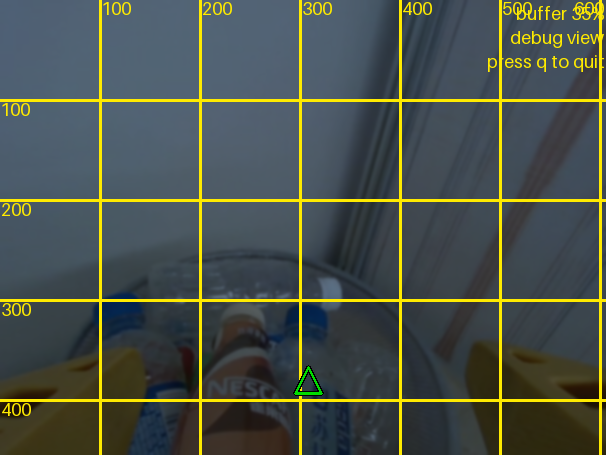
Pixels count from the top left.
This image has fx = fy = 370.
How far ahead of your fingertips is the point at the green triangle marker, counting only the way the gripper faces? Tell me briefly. About 8.8 cm along the axis.
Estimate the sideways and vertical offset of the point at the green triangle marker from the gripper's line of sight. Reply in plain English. Needs 0.4 cm to the right and 10.8 cm down to point at the point at the green triangle marker.
